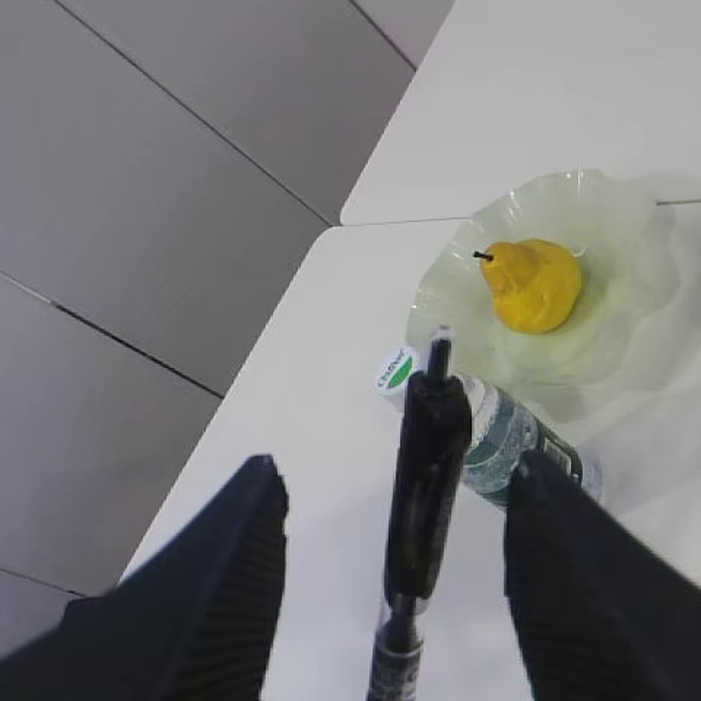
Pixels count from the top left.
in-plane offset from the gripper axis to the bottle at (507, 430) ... right by 7.0 centimeters, down by 14.7 centimeters
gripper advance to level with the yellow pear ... 39.6 centimeters
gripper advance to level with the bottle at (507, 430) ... 23.9 centimeters
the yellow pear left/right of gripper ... right
